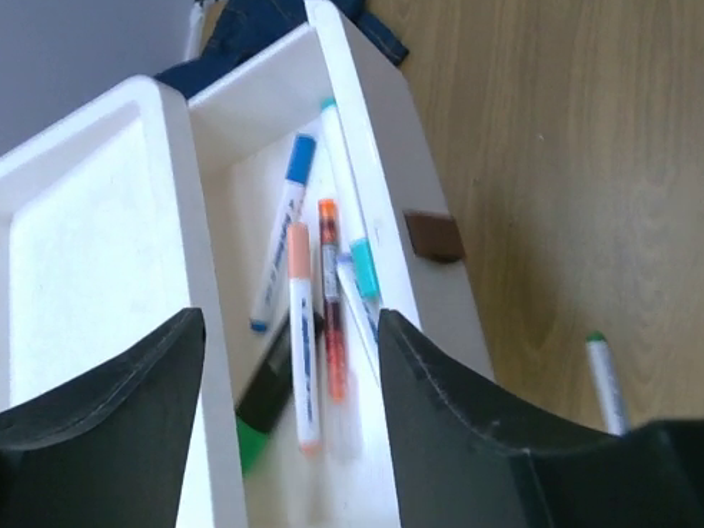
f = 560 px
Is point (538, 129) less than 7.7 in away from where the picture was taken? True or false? false
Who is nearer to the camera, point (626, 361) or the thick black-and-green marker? Checking point (626, 361) against the thick black-and-green marker, the one with less depth is the thick black-and-green marker.
